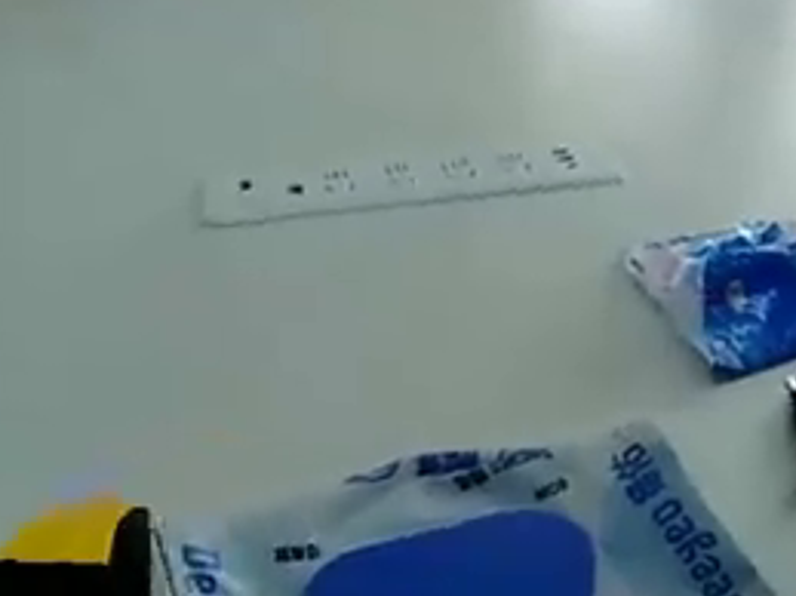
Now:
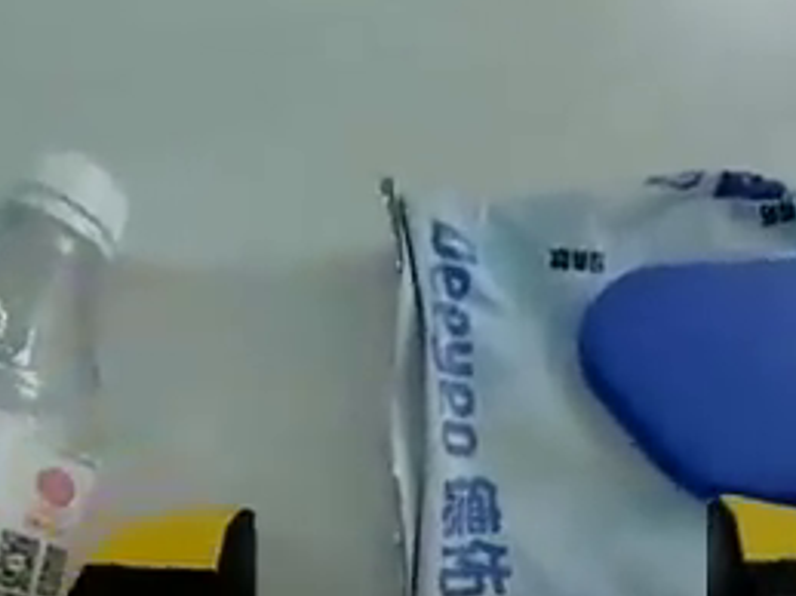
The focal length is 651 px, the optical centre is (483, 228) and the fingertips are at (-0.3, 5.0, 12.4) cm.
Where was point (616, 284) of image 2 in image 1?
[329, 565]
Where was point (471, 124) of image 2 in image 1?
[221, 449]
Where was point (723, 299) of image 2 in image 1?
[420, 564]
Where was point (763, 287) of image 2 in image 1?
[456, 546]
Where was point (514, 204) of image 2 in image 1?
[245, 520]
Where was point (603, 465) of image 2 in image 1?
out of view
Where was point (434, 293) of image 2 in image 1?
[189, 593]
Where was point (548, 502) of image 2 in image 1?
out of view
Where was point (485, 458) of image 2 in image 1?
out of view
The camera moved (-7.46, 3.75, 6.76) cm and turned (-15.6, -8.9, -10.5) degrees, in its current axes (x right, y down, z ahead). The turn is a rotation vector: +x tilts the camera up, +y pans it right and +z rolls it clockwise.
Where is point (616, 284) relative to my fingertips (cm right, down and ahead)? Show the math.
Same point in image 1: (329, 565)
Lens distortion: too large to triangulate
Estimated depth ~ 17.5 cm
Right of the camera = (x - centre x) * depth / focal length = (616 - 483) * 17.5 / 651 = 3.6 cm
Down from the camera = (y - centre y) * depth / focal length = (284 - 228) * 17.5 / 651 = 1.5 cm
Offset = (right, down, depth) - fingertips = (3.6, 1.5, 17.5) - (-0.3, 5.0, 12.4) = (3.9, -3.5, 5.1) cm
Between the fingers? no
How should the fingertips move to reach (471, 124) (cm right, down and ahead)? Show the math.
Same point in image 1: (221, 449)
Lens distortion: too large to triangulate
Estimated depth ~ 21.3 cm
Right of the camera = (x - centre x) * depth / focal length = (471 - 483) * 21.3 / 651 = -0.4 cm
Down from the camera = (y - centre y) * depth / focal length = (124 - 228) * 21.3 / 651 = -3.4 cm
Offset = (right, down, depth) - fingertips = (-0.4, -3.4, 21.3) - (-0.3, 5.0, 12.4) = (-0.1, -8.4, 8.9) cm
Between the fingers? no
